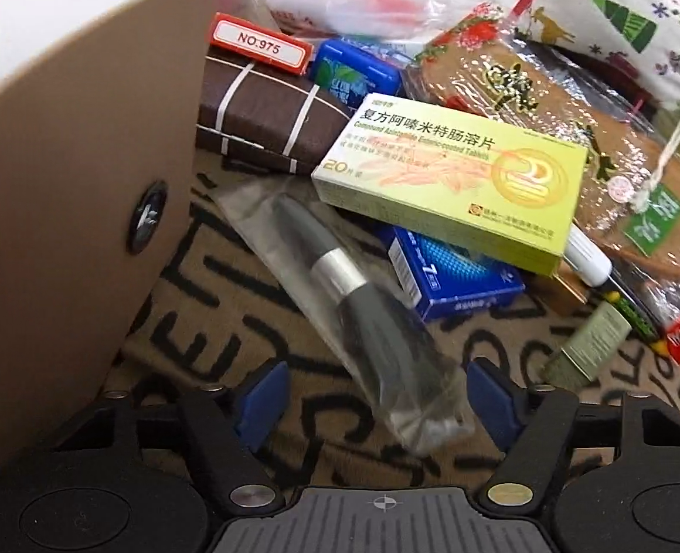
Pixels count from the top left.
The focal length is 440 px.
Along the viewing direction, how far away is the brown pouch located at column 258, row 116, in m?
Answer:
0.208
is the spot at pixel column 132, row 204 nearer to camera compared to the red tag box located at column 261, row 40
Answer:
Yes.
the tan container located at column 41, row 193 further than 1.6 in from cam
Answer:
Yes.
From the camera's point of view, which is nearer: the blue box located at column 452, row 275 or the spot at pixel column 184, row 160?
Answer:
spot at pixel column 184, row 160
